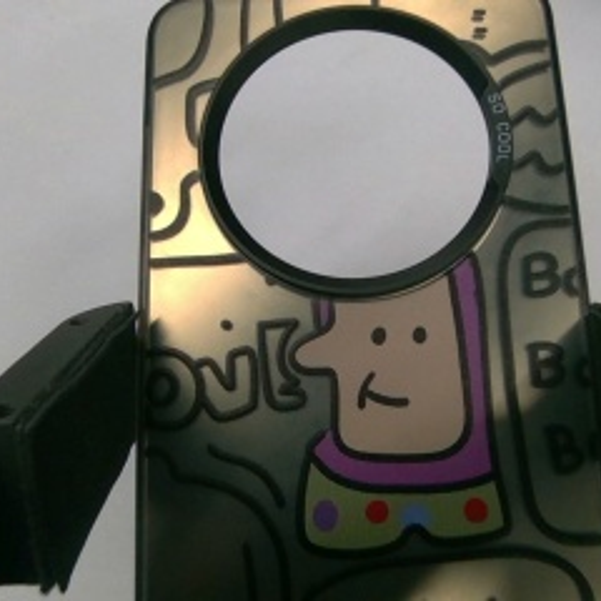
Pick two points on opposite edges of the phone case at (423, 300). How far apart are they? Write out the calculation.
Physical span ≈ 7.0 cm
Edges: (143, 300), (584, 300)
Apparent span = 584 - 143 = 441 px
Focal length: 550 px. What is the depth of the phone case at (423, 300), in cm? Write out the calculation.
Depth = focal length × physical span / apparent span = 550 × 7.0 / 441 = 8.7 cm
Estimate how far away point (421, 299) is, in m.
0.084
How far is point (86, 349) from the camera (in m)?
0.076
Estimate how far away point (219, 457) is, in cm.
8.4
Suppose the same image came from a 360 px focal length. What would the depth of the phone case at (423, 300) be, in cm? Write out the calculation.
Depth = focal length × physical span / apparent span = 360 × 7.0 / 441 = 5.7 cm
